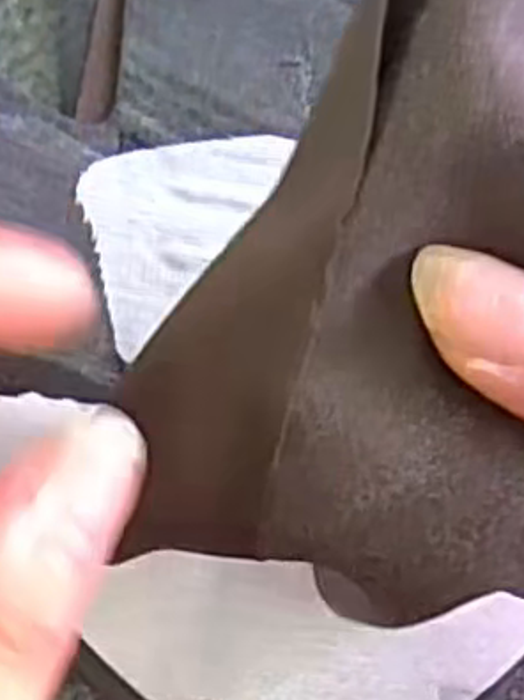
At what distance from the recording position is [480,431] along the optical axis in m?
0.166

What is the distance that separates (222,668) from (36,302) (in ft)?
0.401

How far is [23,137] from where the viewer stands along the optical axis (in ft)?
0.810

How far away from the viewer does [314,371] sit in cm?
16.6

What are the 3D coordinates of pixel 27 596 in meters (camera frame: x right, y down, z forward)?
(-0.031, 0.032, 0.146)

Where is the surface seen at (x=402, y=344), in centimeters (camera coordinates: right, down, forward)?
(2.0, 0.0, 16.6)

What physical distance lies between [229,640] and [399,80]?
133 mm

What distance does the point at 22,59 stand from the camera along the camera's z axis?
255 millimetres

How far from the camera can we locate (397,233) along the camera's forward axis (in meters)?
0.162

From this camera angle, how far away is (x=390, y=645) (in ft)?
0.817

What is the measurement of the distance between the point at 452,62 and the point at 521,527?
64 mm

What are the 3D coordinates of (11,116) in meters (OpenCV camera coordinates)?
(-0.053, -0.048, 0.247)

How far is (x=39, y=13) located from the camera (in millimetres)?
257

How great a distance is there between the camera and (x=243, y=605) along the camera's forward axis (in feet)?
0.808

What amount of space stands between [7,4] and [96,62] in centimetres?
2.4

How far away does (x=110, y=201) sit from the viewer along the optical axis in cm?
24.8

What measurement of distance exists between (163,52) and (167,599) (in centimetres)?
11.7
